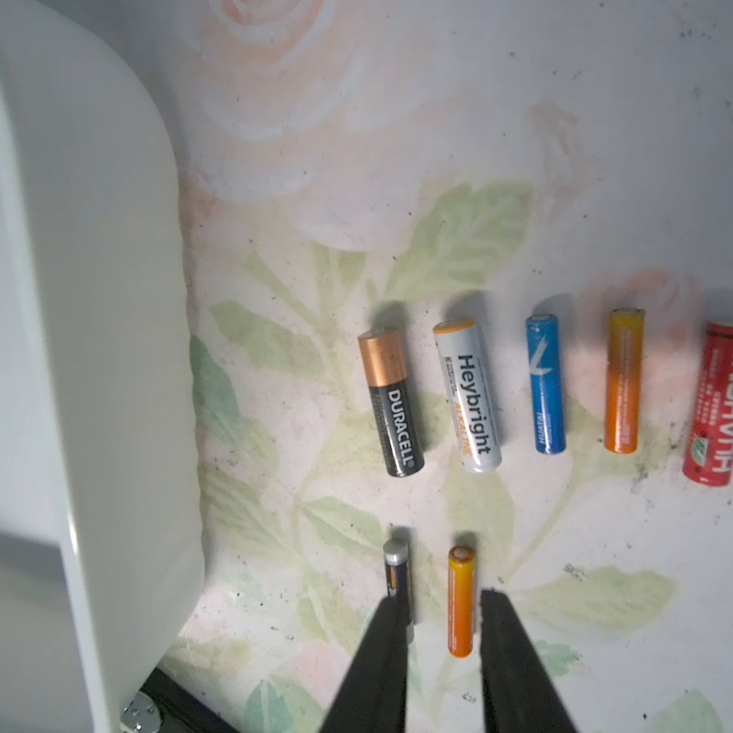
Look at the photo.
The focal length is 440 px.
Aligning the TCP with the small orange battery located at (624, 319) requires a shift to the right.
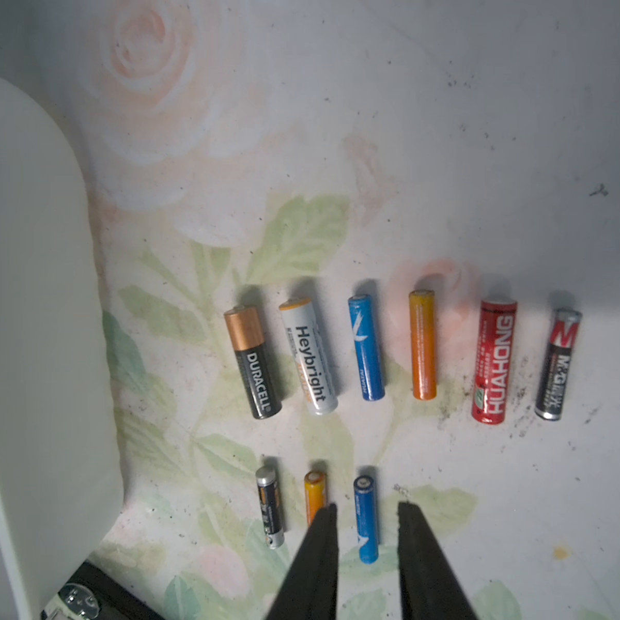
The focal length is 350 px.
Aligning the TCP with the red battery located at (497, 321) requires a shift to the right.
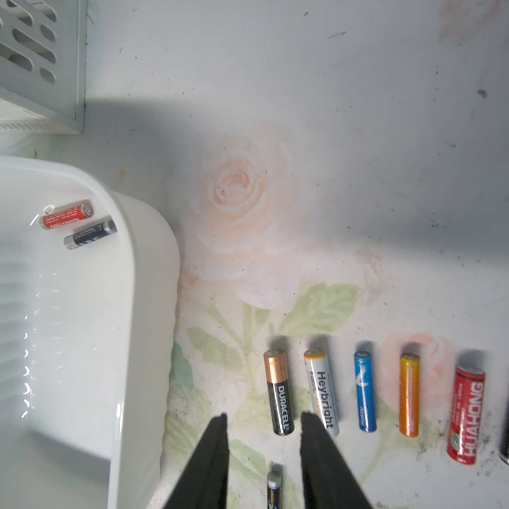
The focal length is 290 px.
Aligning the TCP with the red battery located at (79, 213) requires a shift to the left.
